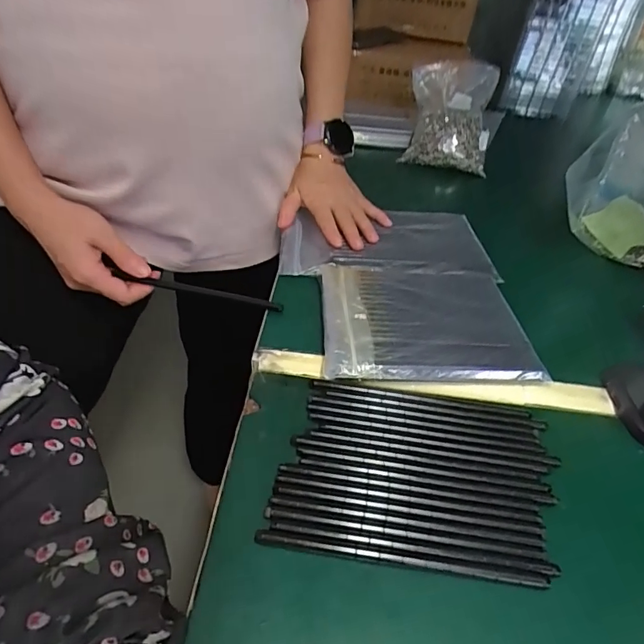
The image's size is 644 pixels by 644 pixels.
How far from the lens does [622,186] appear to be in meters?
0.71

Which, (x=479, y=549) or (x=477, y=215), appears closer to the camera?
(x=479, y=549)

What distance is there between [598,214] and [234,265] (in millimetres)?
497

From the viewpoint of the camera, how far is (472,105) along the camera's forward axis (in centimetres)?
79.5

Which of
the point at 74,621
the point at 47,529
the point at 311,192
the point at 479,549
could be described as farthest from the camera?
the point at 311,192

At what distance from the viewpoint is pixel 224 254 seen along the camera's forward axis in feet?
1.86

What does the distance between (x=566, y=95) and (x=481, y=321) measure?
99.1 cm

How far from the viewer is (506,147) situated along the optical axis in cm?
128.3

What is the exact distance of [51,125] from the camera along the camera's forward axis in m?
0.42

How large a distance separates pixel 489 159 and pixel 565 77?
252mm

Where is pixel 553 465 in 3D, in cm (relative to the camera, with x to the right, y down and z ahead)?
(16.9, 10.5, 35.2)

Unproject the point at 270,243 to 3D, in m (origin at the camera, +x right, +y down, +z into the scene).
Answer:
(-0.066, -0.100, 0.617)

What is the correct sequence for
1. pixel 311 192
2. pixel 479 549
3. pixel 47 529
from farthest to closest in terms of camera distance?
1. pixel 311 192
2. pixel 479 549
3. pixel 47 529

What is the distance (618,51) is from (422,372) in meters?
1.50

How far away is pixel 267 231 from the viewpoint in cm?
59.7

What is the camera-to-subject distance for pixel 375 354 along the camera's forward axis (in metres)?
0.40

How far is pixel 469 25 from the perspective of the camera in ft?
3.84

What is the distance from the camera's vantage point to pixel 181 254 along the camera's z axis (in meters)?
0.53

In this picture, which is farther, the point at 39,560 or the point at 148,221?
the point at 148,221

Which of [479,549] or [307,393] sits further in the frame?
[307,393]

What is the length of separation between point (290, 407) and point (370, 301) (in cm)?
13.7

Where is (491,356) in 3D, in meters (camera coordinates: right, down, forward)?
(0.146, 0.030, 0.416)

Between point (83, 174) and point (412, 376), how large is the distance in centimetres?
35.8
